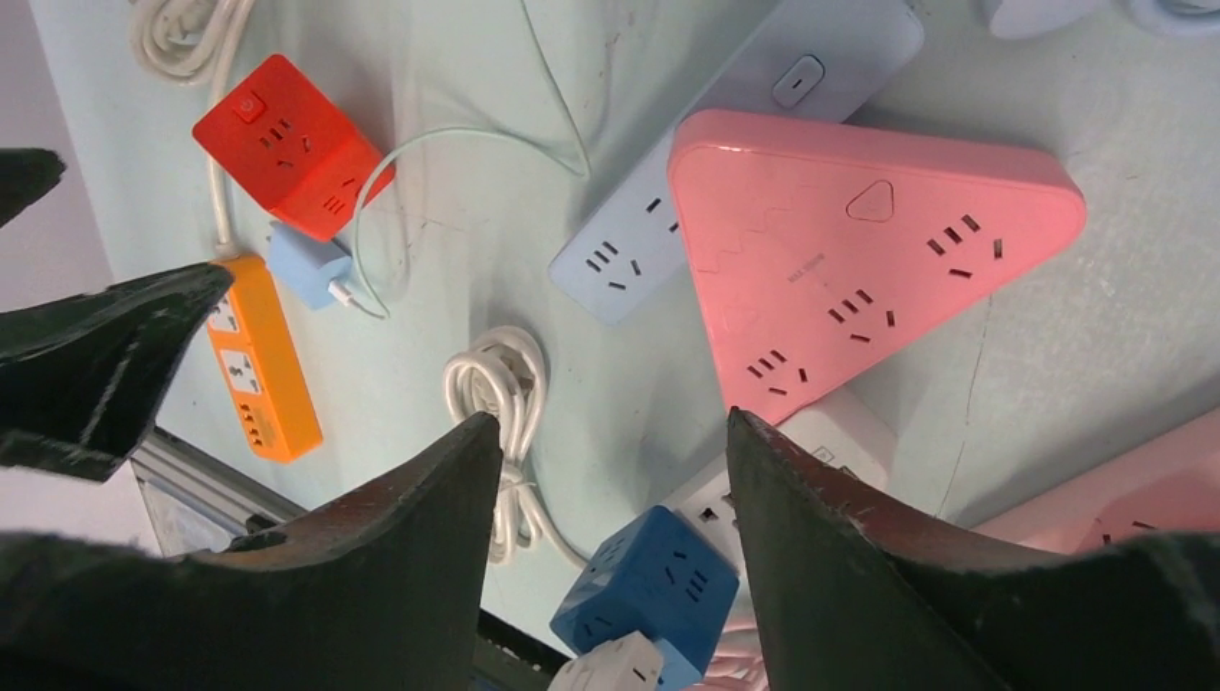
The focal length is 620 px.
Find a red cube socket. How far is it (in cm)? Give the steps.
Pixel: (276, 136)
Endpoints: (250, 194), (336, 108)
Apparent size = √((336 − 250)² + (194 − 108)²) = 122 px
Real size ≈ 5.8 cm
Depth = focal length × real size / apparent size = 620 × 5.8 / 122 = 29.5 cm
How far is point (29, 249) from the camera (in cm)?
55.7
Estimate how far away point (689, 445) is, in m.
0.336
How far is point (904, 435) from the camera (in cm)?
27.9
